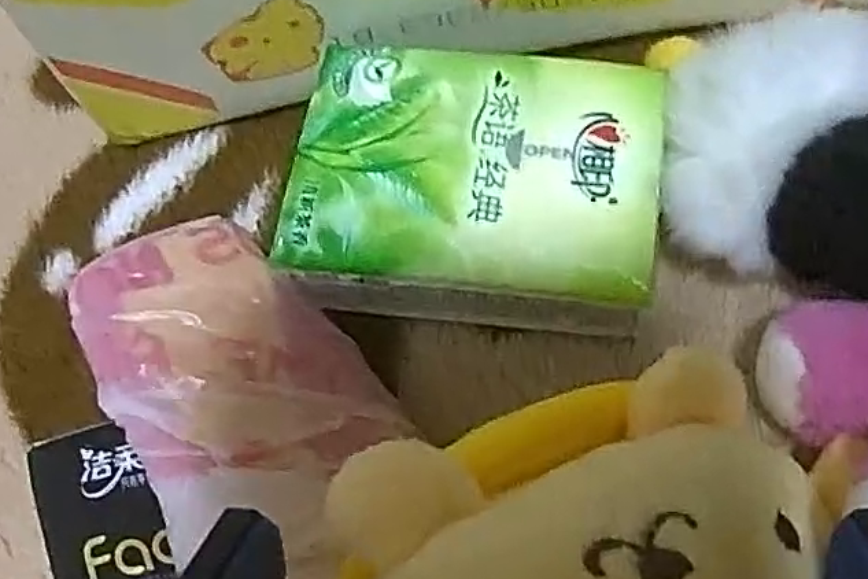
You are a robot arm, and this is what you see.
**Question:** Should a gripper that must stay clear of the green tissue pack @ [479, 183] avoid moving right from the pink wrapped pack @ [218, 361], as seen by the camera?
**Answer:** yes

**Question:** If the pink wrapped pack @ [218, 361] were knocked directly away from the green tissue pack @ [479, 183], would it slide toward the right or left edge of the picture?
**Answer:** left

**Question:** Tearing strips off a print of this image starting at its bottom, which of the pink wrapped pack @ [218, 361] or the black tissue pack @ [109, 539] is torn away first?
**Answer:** the black tissue pack

